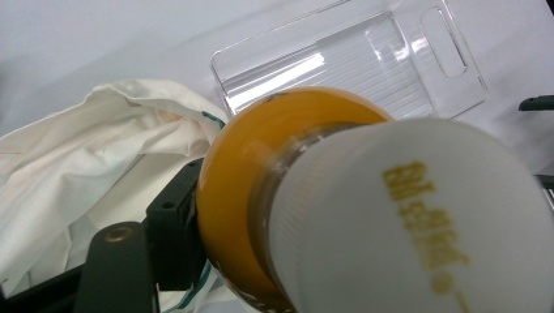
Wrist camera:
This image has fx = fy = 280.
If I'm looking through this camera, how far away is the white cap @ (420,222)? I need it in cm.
4.6 cm
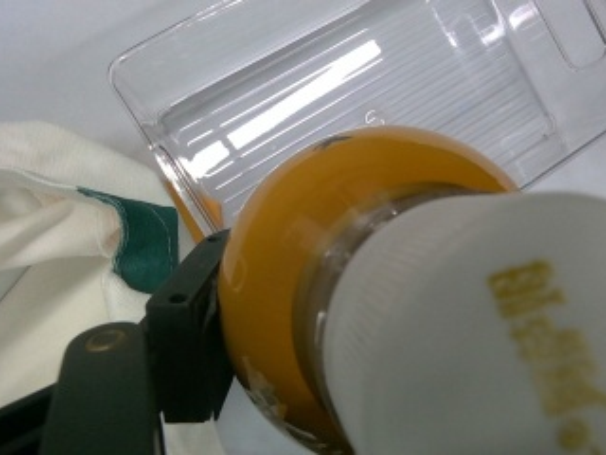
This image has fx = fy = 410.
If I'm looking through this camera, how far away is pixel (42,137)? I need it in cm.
19.2 cm
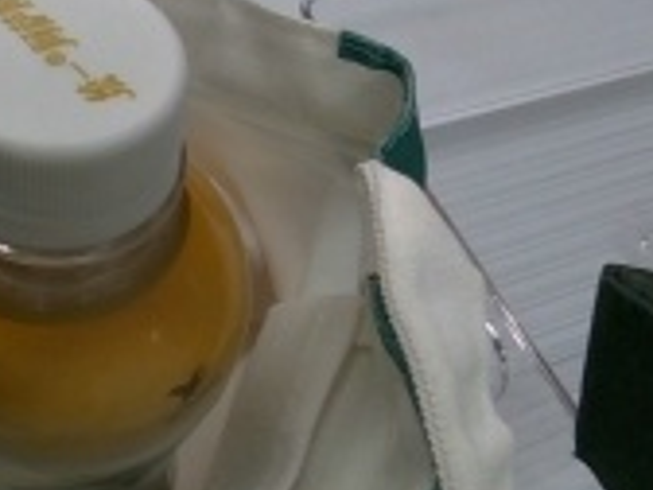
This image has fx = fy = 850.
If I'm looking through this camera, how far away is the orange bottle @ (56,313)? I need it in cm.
10.1 cm
